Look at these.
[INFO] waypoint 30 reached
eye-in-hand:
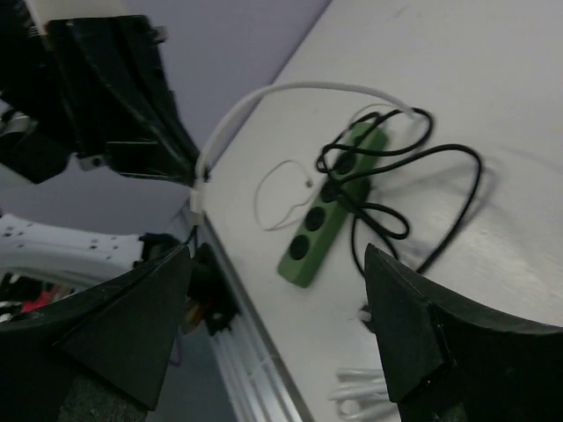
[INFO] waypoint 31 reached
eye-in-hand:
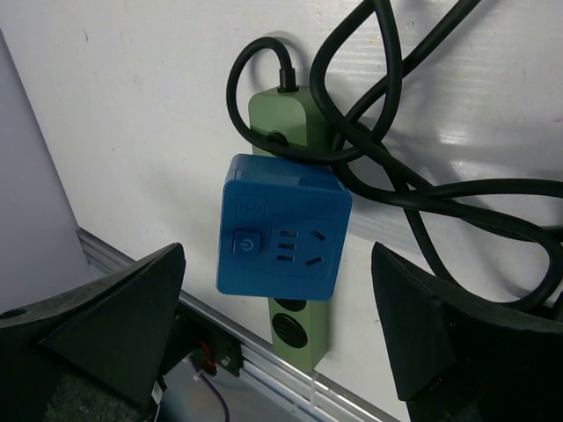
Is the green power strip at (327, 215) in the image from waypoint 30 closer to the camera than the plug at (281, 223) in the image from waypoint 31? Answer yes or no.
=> No
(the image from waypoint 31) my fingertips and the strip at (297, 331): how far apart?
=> Roughly 17.0 cm
